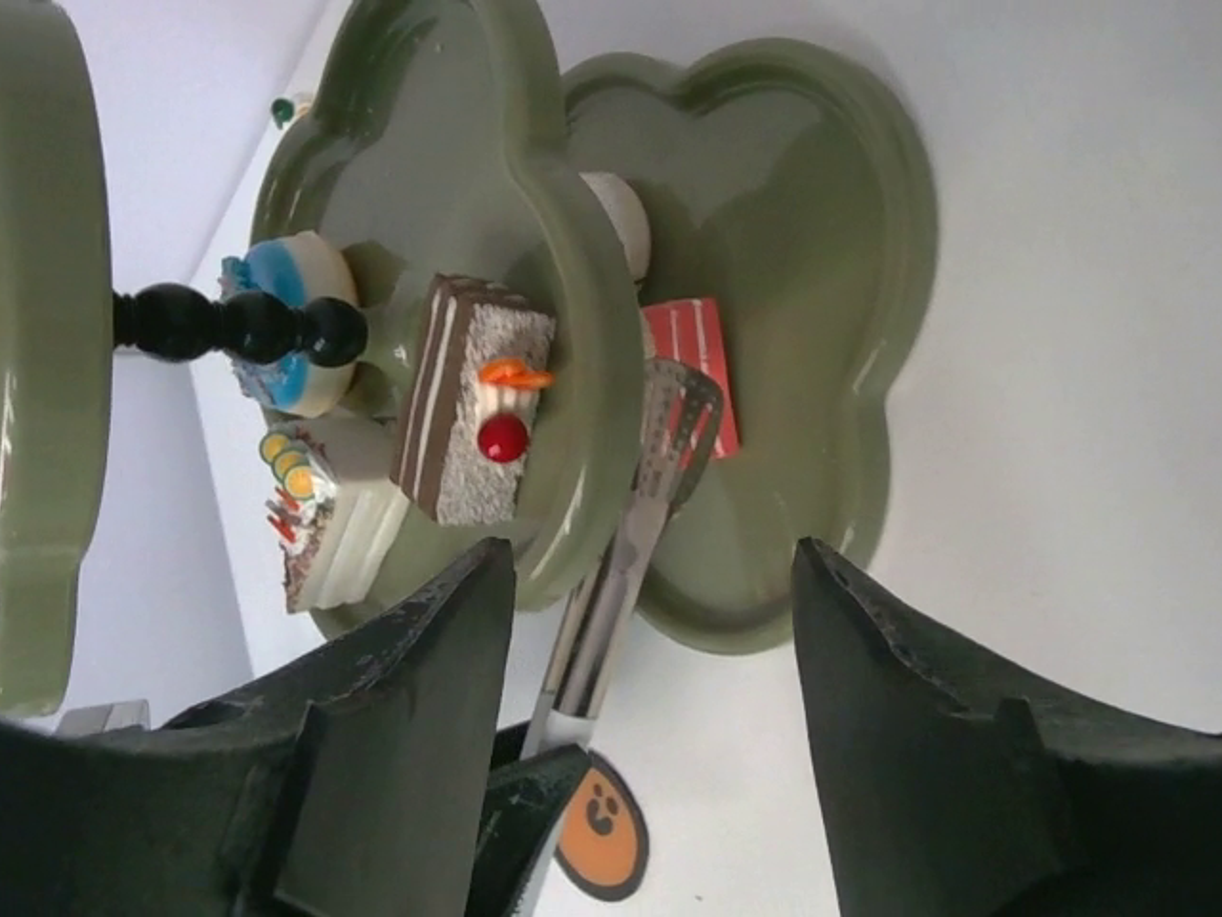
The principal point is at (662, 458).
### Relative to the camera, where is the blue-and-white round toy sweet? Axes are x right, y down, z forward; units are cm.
[-12.7, -6.6, 28.2]

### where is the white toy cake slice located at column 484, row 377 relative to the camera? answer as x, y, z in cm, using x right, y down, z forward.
[-4.6, -2.1, 21.4]

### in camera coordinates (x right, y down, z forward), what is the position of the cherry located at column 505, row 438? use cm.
[-4.2, -0.6, 21.8]

